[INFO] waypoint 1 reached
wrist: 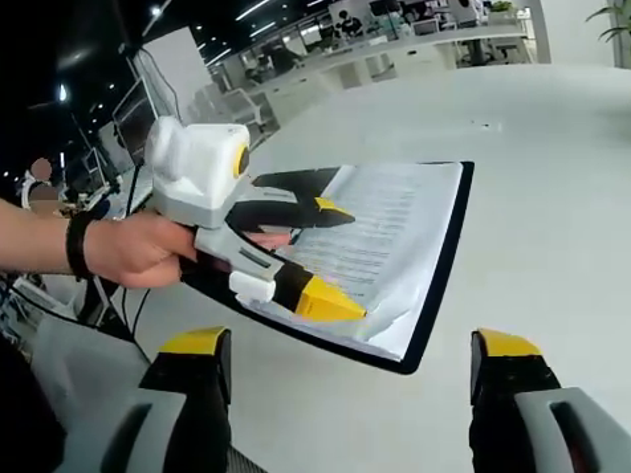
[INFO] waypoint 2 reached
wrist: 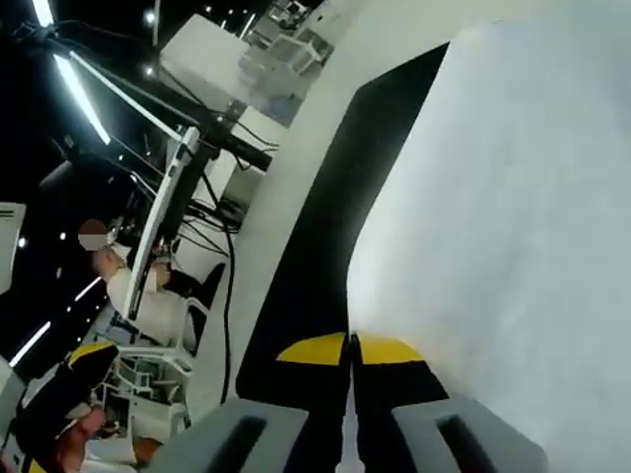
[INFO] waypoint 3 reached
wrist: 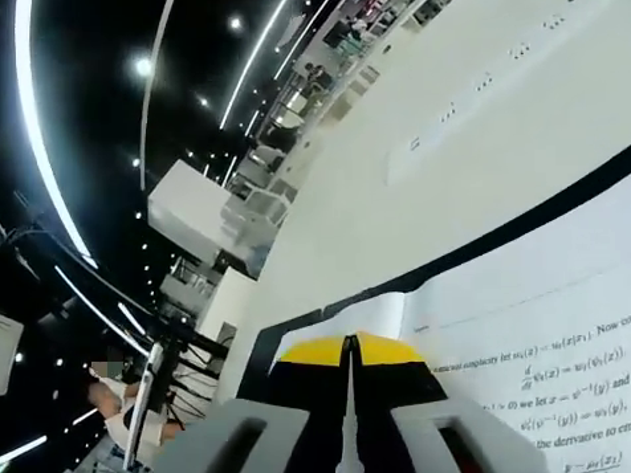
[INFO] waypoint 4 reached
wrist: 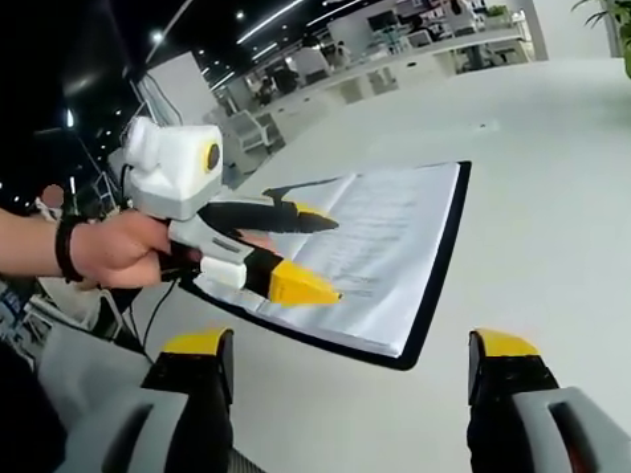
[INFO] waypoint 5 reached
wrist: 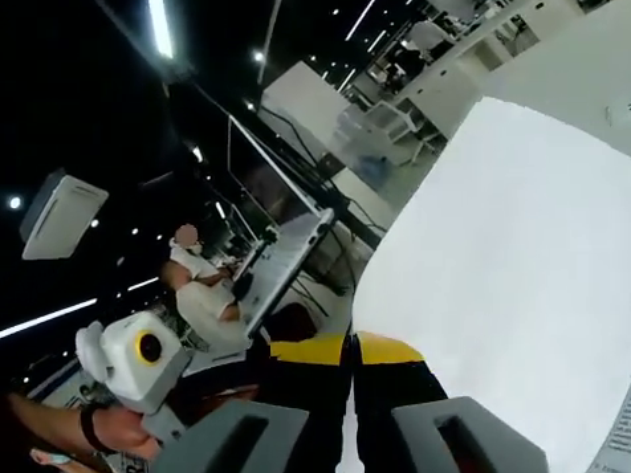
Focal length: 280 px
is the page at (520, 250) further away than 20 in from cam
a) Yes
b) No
b
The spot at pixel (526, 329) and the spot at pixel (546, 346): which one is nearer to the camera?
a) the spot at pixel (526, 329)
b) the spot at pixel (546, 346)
b
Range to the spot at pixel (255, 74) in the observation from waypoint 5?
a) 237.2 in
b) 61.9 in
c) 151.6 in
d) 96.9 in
c
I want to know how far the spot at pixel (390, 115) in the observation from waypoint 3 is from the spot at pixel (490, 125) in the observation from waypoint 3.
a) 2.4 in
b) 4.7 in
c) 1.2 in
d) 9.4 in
d
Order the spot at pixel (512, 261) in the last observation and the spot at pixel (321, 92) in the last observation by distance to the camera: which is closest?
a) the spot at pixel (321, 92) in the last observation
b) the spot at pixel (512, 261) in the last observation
b
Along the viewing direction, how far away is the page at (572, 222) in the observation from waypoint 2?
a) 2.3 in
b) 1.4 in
a
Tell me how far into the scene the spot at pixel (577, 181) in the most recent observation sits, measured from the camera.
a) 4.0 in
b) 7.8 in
b
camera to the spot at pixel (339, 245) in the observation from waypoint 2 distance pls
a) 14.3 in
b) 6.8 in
b
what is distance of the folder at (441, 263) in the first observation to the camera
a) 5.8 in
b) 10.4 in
b
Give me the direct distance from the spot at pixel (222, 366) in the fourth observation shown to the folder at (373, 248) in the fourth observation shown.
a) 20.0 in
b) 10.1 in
b
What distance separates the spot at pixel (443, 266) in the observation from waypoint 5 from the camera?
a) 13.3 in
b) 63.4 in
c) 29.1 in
a
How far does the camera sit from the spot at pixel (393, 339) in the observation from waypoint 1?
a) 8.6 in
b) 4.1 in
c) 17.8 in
a
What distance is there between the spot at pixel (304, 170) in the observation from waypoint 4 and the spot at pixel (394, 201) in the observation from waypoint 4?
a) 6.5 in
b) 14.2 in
b
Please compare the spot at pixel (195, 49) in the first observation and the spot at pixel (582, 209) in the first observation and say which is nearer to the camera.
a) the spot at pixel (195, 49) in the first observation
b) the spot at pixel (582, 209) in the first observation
b
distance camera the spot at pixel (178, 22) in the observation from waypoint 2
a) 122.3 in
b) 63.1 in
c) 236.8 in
a
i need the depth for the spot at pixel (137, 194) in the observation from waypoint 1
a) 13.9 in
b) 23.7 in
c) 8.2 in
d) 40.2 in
b
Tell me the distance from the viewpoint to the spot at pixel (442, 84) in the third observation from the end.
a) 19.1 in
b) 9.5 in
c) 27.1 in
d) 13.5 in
b
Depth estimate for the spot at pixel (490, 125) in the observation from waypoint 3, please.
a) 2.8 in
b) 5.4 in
b
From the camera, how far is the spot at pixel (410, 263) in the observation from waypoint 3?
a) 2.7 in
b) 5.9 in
b
